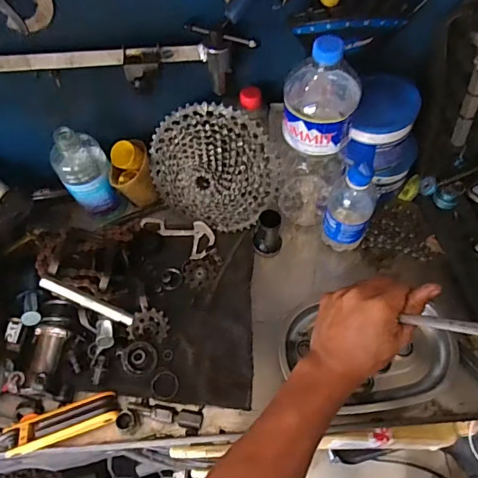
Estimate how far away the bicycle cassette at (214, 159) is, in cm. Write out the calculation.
Endpoints: (214, 102), (214, 230)
Physical size ≈ 18.3 cm
Apparent size = 230 − 102 = 128 px
Focal length ≈ 450 px
Distance = focal length × physical size / apparent size = 450 × 18.3 / 128 = 64.3 cm
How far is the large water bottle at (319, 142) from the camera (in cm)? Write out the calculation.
Endpoints: (337, 35), (289, 218)
Physical size ≈ 25.0 cm
Apparent size = √((337 − 289)² + (218 − 35)²) = 189 px
Distance = focal length × physical size / apparent size = 450 × 25.0 / 189 = 59.5 cm
